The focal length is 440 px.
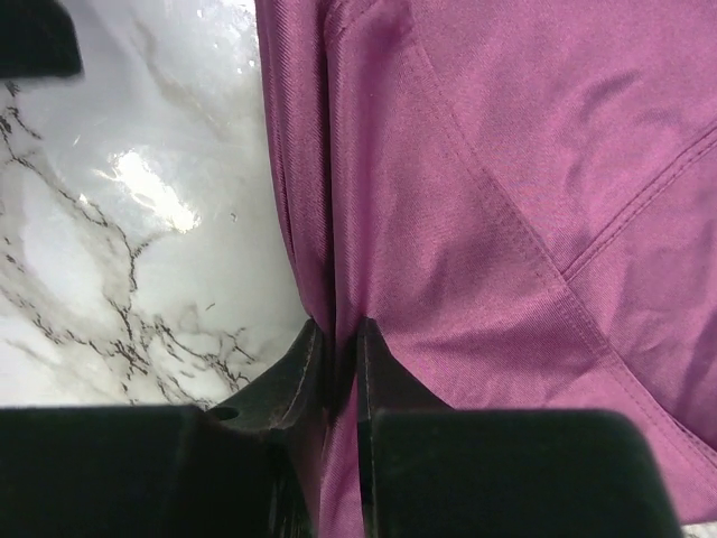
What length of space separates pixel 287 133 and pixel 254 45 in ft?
0.086

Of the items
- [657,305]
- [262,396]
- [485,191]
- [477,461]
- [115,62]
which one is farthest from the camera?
[657,305]

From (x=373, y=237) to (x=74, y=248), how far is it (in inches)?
3.65

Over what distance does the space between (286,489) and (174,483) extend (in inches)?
1.39

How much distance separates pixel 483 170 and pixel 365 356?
0.076m

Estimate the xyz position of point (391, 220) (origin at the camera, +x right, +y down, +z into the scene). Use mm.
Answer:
(10, -16, 142)

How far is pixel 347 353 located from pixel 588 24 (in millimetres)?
127

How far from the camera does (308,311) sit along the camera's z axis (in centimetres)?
14.5

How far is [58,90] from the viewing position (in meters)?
0.120

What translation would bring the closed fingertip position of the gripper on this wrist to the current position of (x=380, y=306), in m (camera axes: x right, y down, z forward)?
(0.012, -0.008, 0.001)

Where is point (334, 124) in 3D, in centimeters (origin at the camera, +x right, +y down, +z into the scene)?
(-0.8, -4.2, 12.7)

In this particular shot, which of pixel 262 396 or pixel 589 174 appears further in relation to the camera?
pixel 589 174

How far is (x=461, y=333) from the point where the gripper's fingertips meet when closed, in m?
0.043

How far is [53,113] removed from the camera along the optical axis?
122 millimetres

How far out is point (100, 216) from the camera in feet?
0.433

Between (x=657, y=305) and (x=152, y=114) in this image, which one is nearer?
(x=152, y=114)

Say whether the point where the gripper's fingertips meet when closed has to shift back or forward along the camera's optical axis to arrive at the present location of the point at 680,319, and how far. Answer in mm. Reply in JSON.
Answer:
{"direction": "forward", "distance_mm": 24}

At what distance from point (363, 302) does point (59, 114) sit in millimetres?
103

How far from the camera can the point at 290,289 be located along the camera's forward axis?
148 millimetres

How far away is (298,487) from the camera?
3.16 inches

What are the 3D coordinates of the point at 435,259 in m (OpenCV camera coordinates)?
(0.025, -0.004, 0.149)

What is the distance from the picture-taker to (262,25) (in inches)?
4.80

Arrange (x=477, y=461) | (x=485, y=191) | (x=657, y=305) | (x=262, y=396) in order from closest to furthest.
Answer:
(x=477, y=461), (x=262, y=396), (x=485, y=191), (x=657, y=305)

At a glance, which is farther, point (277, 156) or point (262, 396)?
point (277, 156)

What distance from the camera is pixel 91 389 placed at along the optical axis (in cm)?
15.0

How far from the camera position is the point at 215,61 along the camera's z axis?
0.123 metres

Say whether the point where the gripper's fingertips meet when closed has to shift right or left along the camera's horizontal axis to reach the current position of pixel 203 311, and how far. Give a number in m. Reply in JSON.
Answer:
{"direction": "left", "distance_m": 0.047}
